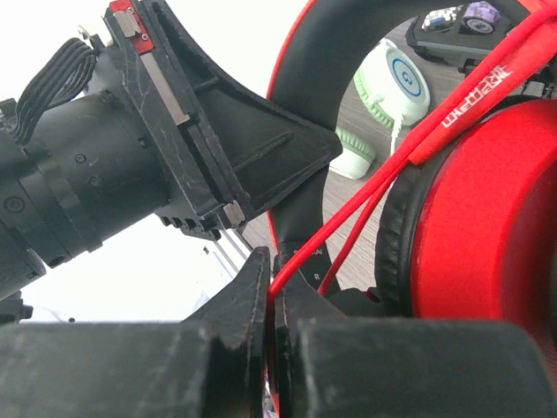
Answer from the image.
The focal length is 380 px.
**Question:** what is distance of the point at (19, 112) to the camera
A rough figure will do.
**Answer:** 14 cm

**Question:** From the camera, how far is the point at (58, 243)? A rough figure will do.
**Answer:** 14 cm

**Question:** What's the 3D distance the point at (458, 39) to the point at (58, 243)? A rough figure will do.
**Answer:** 43 cm

